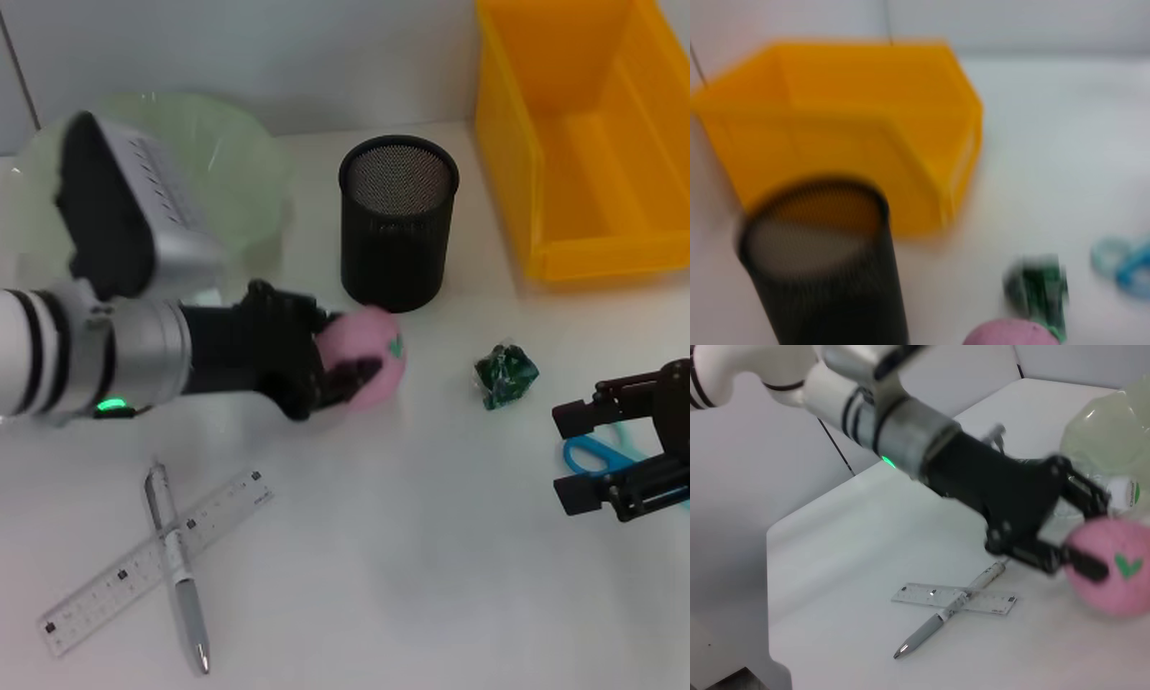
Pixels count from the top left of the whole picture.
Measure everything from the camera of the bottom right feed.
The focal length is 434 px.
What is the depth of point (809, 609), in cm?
53.9
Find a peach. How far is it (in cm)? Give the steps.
Pixel: (1110, 570)
Edge pixels: (1107, 518), (1107, 612)
Apparent span = 612 - 518 = 94 px
Real span ≈ 6.4 cm
Depth = focal length * real span / apparent span = 434 * 6.4 / 94 = 29.5 cm
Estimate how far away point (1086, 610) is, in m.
0.35
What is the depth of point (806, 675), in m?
0.44
